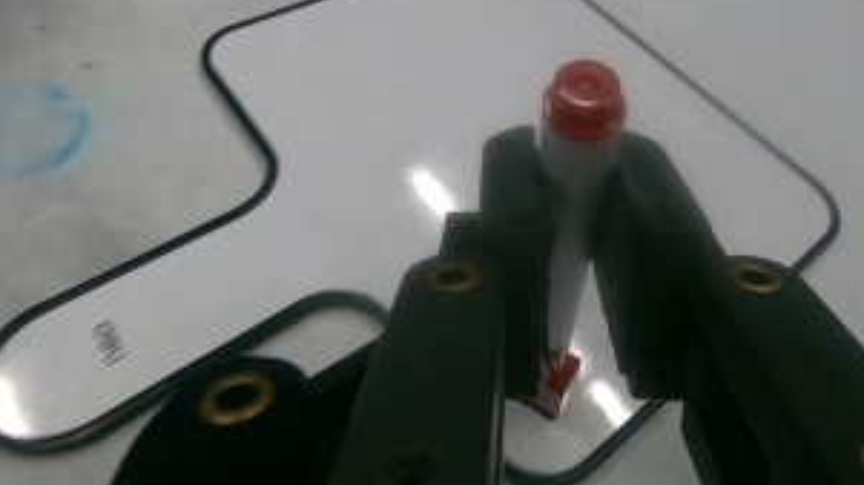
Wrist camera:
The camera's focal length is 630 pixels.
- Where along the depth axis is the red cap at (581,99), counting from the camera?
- approximately 8.5 cm
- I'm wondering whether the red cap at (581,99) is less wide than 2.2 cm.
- yes
